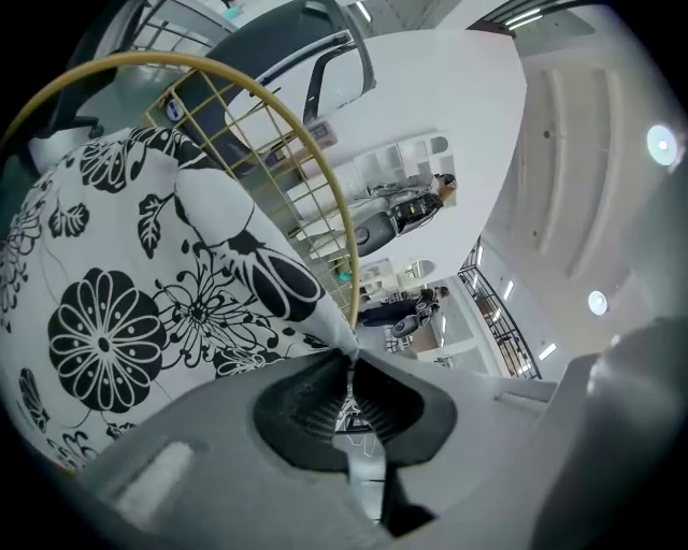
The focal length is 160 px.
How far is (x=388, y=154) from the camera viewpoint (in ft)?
4.980

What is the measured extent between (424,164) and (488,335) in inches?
168.01

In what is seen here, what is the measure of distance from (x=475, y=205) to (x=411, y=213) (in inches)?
69.21

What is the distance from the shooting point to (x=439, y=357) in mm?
3613

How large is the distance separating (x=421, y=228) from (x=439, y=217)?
296 mm

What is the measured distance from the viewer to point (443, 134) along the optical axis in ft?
4.317

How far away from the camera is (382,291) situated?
2.780 meters

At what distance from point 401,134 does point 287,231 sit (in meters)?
1.639

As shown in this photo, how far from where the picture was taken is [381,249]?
2.497 metres

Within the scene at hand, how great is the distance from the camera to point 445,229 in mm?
2228

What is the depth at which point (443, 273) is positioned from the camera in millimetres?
2934

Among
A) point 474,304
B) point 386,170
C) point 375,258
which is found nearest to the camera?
point 386,170

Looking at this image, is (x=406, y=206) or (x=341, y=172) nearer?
(x=406, y=206)

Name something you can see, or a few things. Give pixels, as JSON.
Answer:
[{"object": "cushion", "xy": [128, 312]}]

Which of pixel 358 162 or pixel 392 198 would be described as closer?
pixel 392 198

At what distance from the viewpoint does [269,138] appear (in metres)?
0.738

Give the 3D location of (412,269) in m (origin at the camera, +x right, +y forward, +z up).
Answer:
(1.198, 2.806, 0.064)

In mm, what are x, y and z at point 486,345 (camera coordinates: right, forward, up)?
(3535, 3129, -1835)
